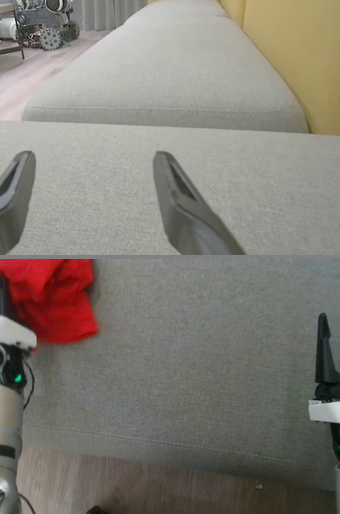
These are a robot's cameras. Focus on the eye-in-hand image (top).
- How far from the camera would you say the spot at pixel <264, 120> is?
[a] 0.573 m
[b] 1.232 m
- a
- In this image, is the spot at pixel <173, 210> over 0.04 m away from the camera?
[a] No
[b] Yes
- b
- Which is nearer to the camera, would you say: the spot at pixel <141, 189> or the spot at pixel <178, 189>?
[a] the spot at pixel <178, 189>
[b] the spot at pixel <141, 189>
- a
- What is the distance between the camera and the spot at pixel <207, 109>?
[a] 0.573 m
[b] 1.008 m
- a
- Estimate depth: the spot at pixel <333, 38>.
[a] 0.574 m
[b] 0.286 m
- a
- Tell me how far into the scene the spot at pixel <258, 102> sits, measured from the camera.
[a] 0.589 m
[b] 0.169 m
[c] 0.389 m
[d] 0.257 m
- a
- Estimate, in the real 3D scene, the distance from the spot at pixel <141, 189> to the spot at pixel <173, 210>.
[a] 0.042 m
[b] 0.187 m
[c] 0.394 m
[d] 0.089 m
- b
